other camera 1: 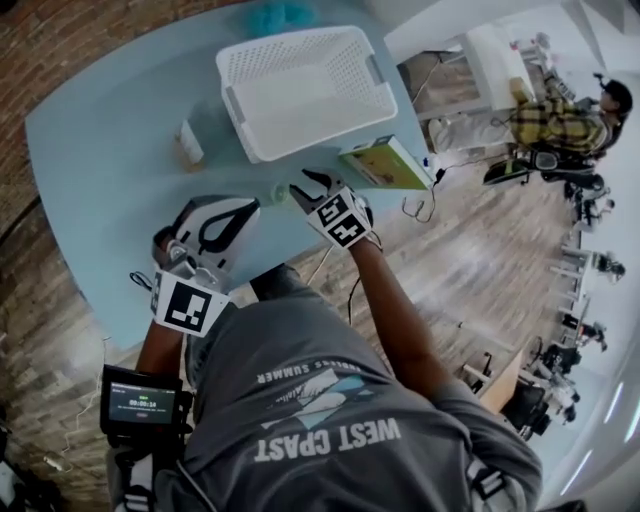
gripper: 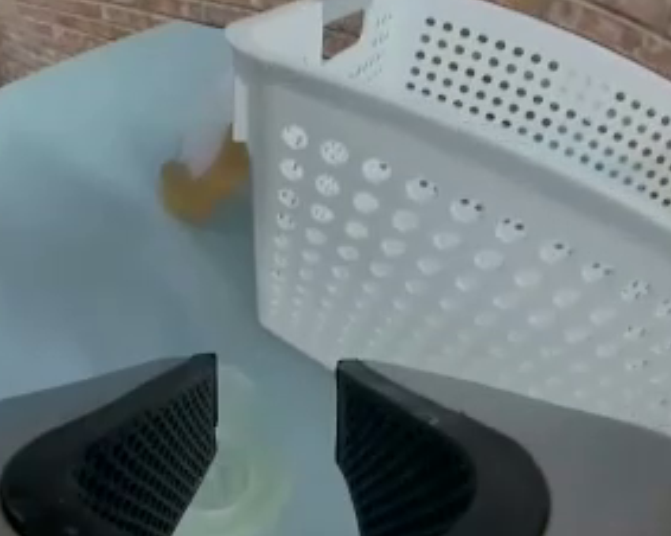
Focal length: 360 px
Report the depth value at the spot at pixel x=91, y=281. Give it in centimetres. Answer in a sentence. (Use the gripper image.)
I'd say 26.3 centimetres.
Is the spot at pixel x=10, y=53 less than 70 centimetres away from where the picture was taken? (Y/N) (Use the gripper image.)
N.
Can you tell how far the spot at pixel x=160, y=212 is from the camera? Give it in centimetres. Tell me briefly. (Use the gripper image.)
About 32.2 centimetres.
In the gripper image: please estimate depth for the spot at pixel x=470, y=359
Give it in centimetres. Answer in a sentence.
It's roughly 17.5 centimetres from the lens.
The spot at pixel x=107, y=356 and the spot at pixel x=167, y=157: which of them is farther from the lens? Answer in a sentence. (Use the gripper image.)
The spot at pixel x=167, y=157 is more distant.
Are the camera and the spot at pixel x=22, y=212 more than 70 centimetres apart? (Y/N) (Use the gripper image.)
N.
